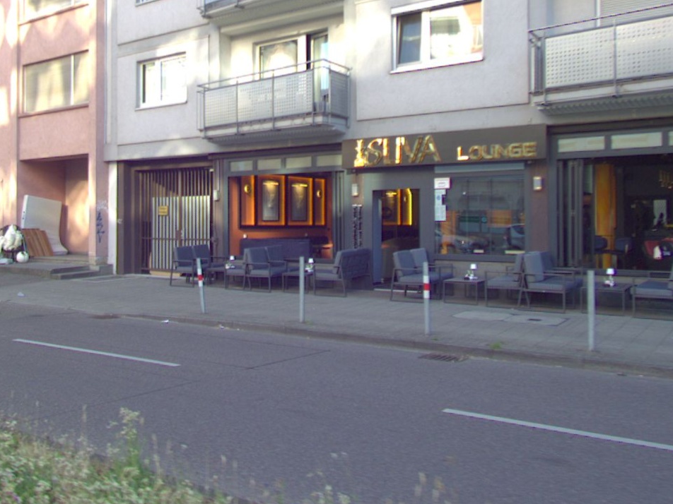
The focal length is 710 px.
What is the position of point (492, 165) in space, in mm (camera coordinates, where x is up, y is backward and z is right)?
(1621, -14154, 2889)

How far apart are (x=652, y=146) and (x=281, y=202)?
30.6 ft

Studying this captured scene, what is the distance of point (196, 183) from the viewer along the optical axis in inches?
848

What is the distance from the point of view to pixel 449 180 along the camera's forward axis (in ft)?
47.5

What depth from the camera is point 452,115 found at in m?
14.1

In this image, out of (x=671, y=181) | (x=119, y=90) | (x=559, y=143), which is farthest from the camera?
(x=119, y=90)

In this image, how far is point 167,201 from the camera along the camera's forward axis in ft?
62.0

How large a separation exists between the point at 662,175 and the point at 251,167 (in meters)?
9.91

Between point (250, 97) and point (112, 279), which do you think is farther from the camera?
point (112, 279)

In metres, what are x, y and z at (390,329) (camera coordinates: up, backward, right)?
(-1.07, -10.53, 0.72)

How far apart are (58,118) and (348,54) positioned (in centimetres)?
949

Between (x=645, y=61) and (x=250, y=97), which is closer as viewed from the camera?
(x=645, y=61)

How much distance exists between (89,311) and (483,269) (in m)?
7.53

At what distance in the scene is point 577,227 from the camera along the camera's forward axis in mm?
13470

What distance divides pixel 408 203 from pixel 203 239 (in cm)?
1037

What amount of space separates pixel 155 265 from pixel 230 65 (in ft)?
18.9

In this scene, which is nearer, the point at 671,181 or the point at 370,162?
the point at 370,162

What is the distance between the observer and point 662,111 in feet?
41.0

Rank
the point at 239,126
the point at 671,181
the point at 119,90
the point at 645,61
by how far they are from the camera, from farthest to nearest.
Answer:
the point at 119,90 > the point at 671,181 > the point at 239,126 > the point at 645,61

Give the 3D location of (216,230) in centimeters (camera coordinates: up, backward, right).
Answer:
(62, -2098, -360)

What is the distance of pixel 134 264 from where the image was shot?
1925 cm

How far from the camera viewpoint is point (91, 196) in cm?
2168

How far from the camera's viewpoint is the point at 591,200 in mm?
13950
